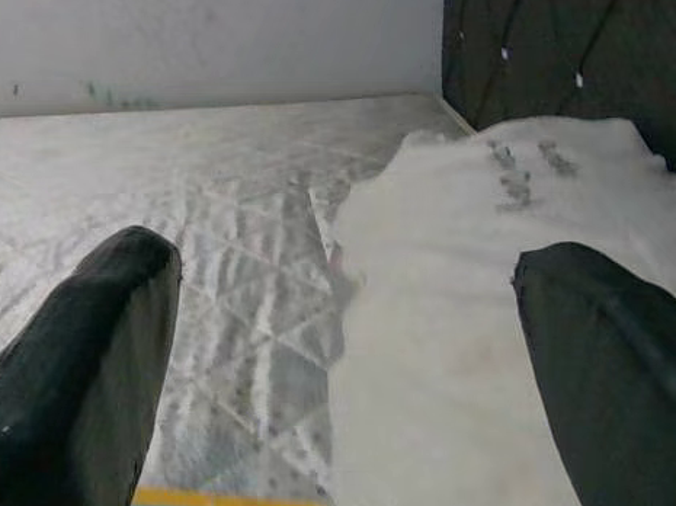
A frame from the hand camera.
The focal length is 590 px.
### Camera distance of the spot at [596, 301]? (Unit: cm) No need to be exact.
Roughly 8 cm from the viewpoint.

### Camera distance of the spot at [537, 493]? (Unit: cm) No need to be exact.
Roughly 26 cm from the viewpoint.

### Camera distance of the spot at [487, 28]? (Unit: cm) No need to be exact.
Roughly 102 cm from the viewpoint.

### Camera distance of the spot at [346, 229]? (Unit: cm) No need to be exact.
Roughly 60 cm from the viewpoint.

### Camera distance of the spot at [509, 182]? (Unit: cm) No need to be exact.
Roughly 47 cm from the viewpoint.

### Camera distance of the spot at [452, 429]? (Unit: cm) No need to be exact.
Roughly 31 cm from the viewpoint.

